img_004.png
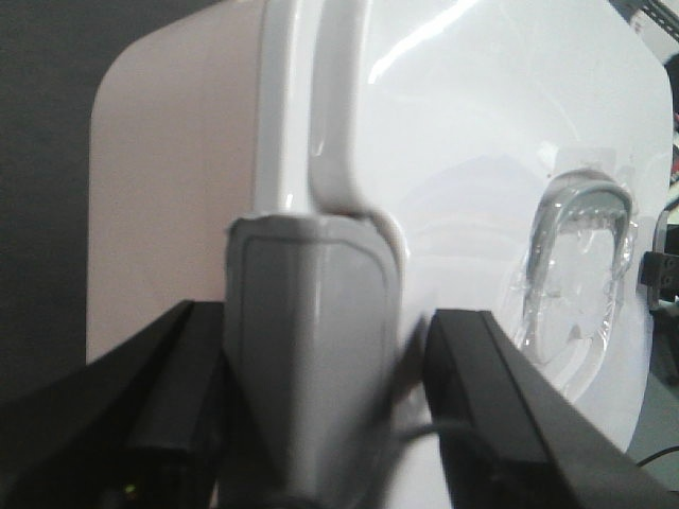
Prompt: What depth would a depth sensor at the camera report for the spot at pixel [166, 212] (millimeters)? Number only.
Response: 129

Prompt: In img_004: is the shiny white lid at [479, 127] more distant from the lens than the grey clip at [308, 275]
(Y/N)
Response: Y

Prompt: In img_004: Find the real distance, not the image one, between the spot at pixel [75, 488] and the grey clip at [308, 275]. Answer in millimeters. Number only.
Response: 43

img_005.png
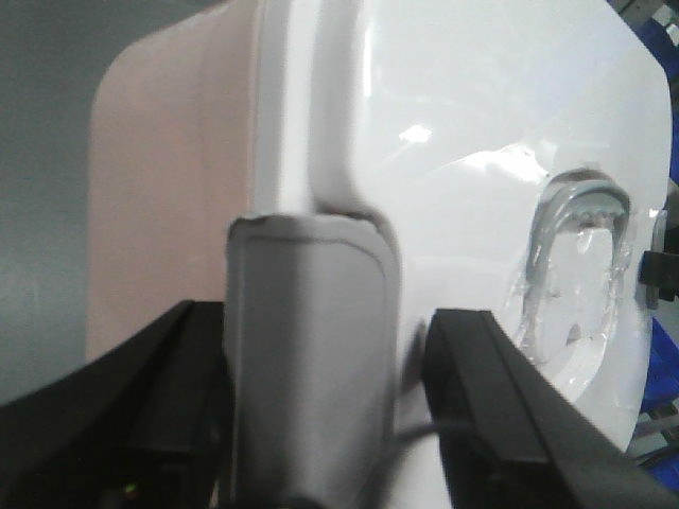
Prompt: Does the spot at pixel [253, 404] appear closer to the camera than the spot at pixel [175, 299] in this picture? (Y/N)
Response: Y

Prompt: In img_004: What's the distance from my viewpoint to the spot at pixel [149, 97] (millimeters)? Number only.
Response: 129

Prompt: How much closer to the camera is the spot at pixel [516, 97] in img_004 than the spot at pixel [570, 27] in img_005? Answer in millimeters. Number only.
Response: 23

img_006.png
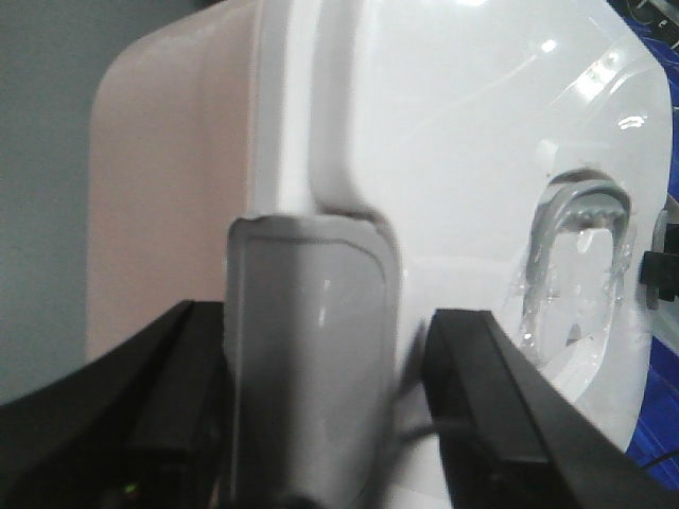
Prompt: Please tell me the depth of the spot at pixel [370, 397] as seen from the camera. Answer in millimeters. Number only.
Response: 99

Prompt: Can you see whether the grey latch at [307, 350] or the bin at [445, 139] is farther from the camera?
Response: bin

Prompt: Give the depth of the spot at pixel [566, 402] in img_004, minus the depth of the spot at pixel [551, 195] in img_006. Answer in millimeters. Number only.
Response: -76

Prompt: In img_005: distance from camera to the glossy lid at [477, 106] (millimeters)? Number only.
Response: 125

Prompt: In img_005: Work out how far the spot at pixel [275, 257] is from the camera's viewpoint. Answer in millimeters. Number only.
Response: 87

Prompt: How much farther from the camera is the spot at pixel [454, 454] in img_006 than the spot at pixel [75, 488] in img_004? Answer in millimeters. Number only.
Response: 23

